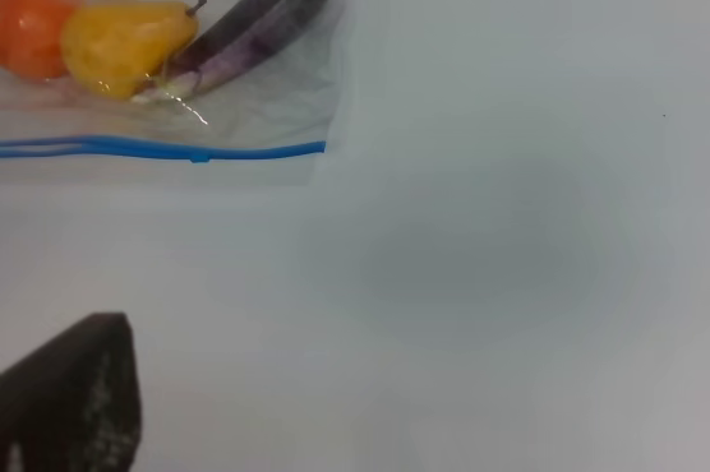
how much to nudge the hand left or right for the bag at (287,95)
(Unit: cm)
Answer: left 8.7 centimetres
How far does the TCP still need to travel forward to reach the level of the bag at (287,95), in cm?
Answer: ~42.4 centimetres
